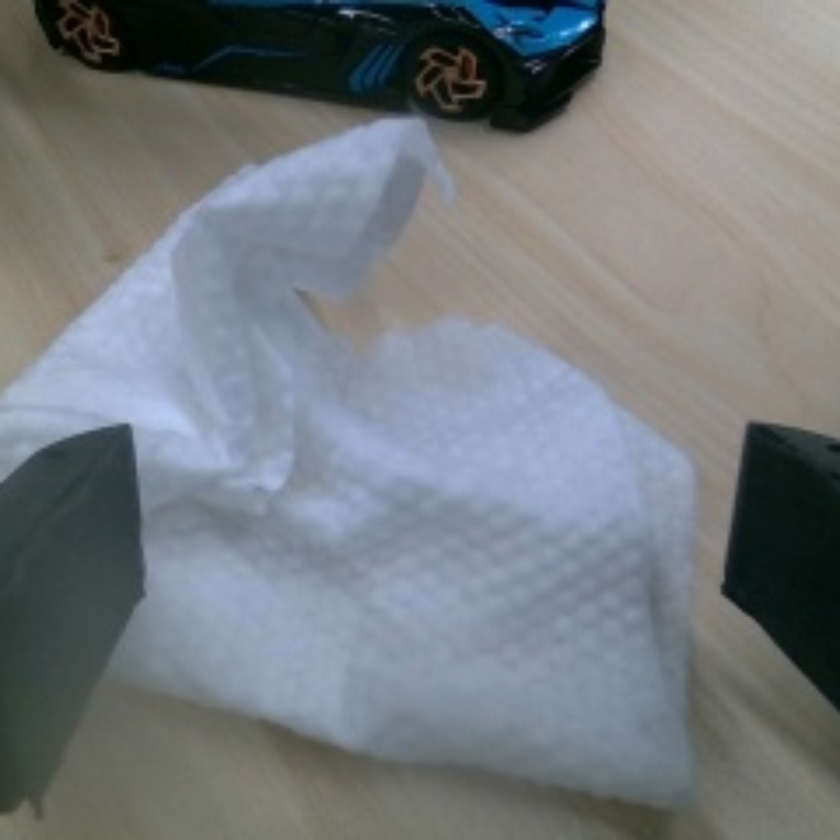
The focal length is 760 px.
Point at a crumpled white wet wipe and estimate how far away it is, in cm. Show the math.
Location: (379, 526)
Edge pixels: (105, 295), (524, 779)
Size in the image = sqrt((524 - 105)**2 + (779 - 295)**2) = 640 px
Actual size ~ 9.3 cm
Depth = focal length * actual size / size in the image = 760 * 9.3 / 640 = 11.0 cm
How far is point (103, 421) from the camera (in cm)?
9.8
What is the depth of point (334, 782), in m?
0.106
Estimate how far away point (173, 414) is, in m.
0.104
